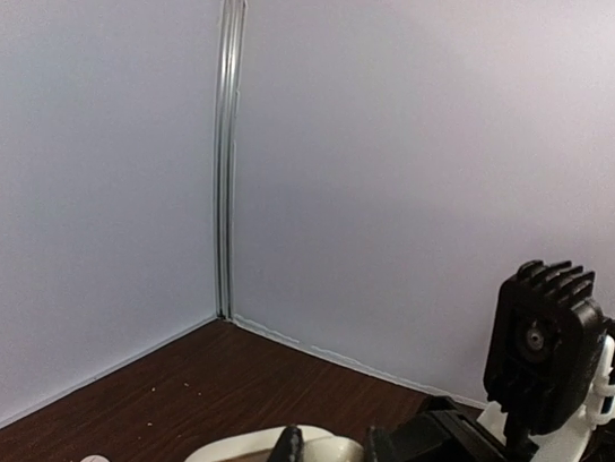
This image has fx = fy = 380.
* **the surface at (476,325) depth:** 60cm.
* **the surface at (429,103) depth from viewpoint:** 59cm.
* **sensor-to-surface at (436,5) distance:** 54cm.
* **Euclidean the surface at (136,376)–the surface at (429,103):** 69cm.
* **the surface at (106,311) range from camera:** 62cm.
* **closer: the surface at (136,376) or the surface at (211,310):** The surface at (136,376).
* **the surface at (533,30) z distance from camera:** 47cm.
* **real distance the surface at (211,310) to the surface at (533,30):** 87cm.
